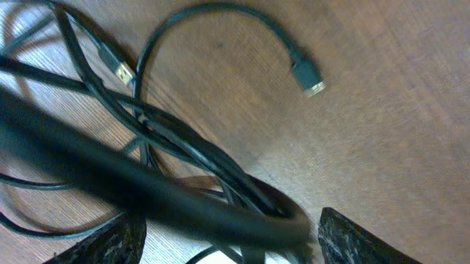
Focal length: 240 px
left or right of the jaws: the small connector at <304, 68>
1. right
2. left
1
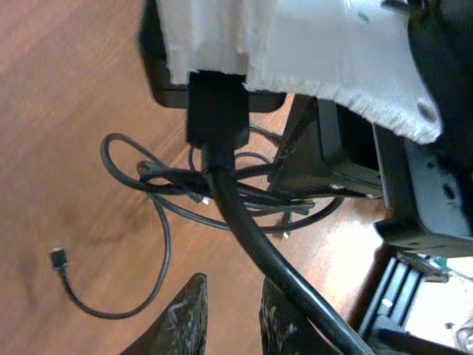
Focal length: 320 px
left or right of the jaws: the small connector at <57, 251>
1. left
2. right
1
